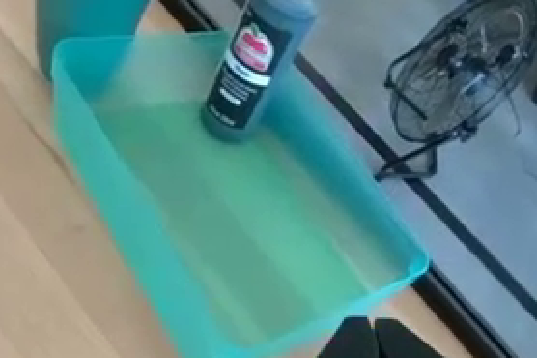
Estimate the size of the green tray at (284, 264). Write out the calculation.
Real span ~ 25.6 cm
Opposite edges: (144, 32), (320, 333)
Apparent span = sqrt((320 - 144)**2 + (333 - 32)**2) = 349 px
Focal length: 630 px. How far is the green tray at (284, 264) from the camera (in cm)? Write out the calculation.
Depth = focal length * real span / apparent span = 630 * 25.6 / 349 = 46.2 cm
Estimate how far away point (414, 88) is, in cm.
208.8
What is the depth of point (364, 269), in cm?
51.6
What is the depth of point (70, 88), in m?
0.412
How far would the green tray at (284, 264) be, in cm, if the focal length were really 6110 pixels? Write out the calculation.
Depth = focal length * real span / apparent span = 6110 * 25.6 / 349 = 448.2 cm
